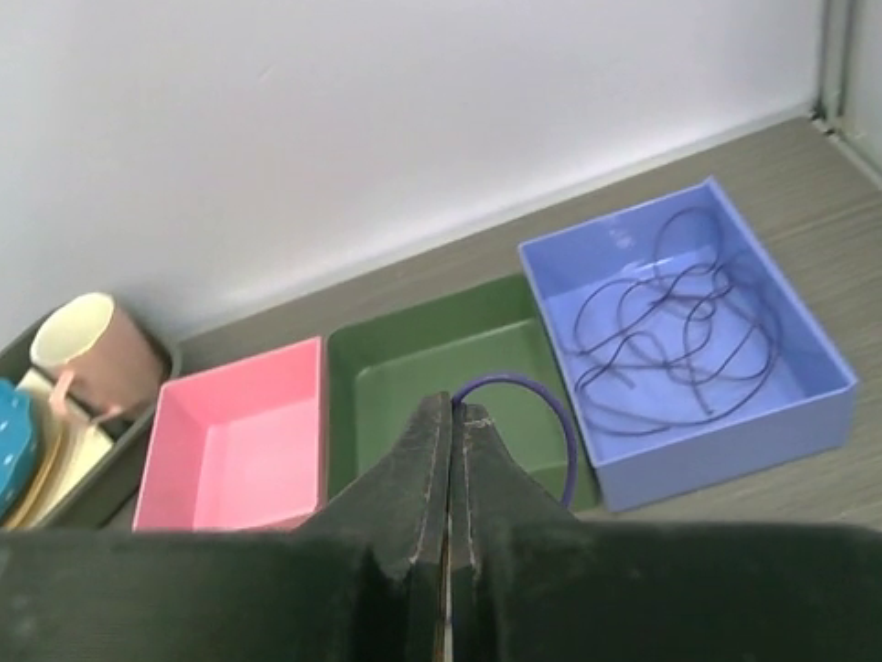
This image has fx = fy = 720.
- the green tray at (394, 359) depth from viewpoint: 25.7 in.
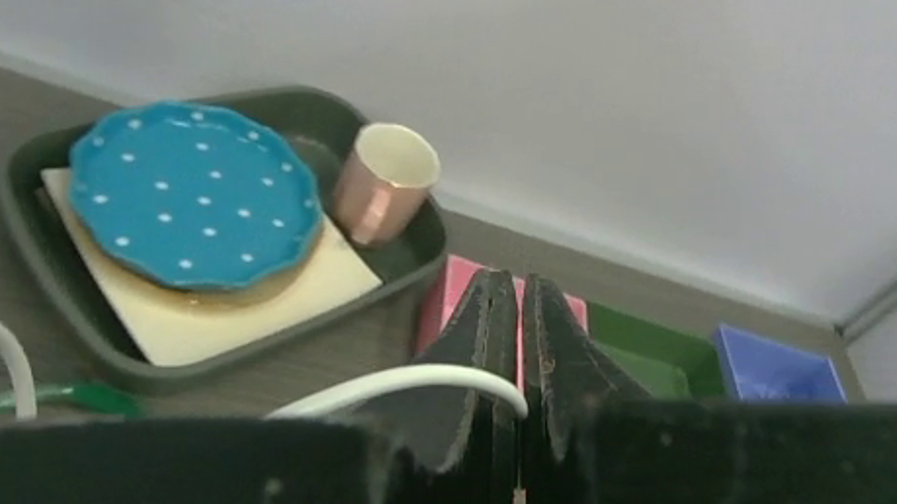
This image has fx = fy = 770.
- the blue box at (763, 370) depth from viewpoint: 36.0 in.
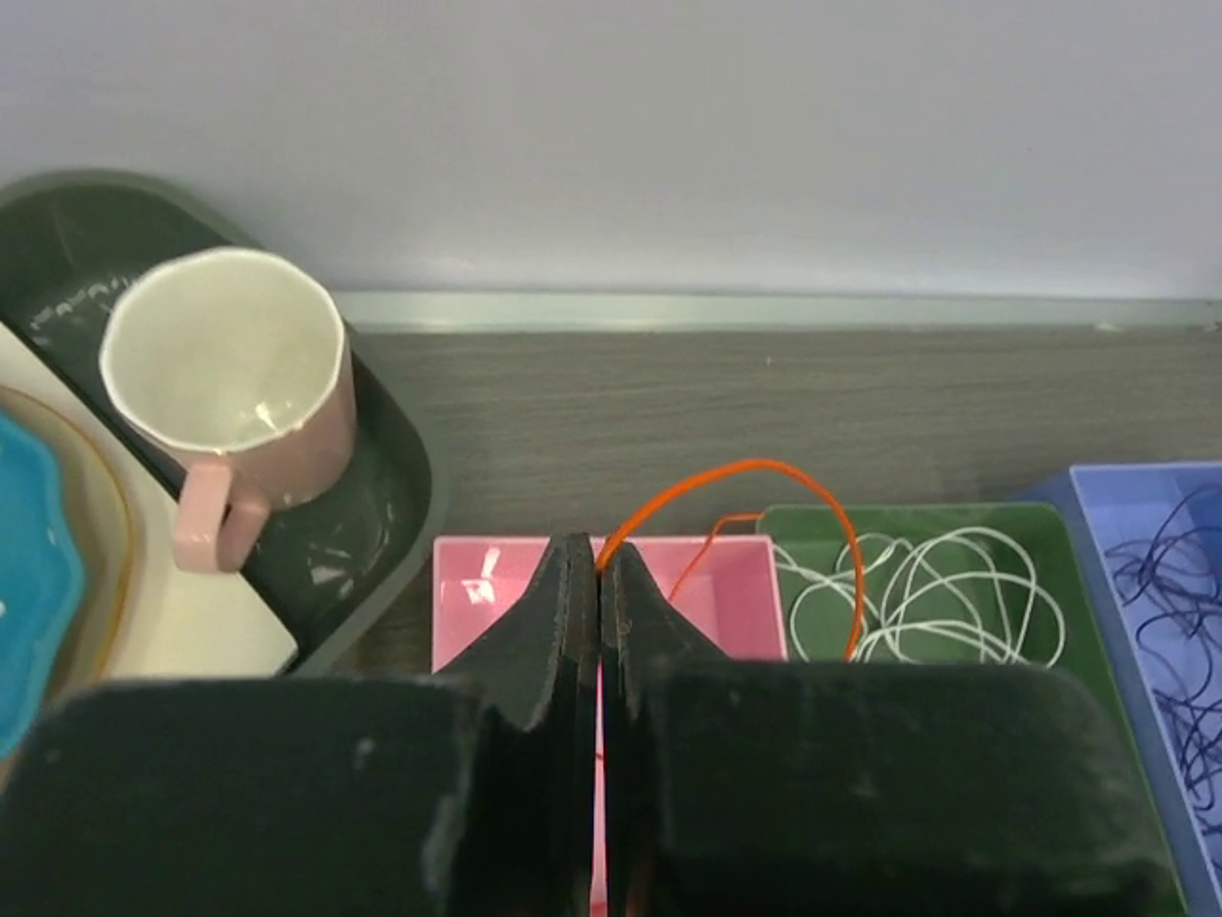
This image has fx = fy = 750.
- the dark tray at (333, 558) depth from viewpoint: 14.2 in.
